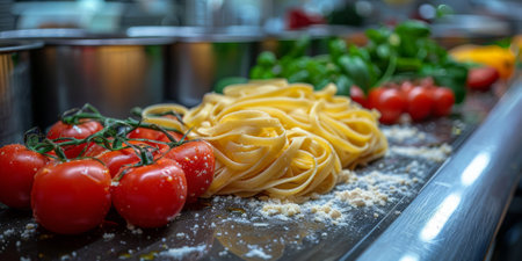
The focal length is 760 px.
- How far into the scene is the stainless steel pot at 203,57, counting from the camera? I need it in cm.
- 88.2 cm
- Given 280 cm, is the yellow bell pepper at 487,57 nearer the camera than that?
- Yes
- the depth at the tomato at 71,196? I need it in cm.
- 54.3 cm
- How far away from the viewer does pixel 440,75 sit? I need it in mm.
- 1015 mm
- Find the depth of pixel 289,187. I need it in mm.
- 644 mm
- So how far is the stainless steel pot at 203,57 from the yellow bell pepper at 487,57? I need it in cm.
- 56.2 cm
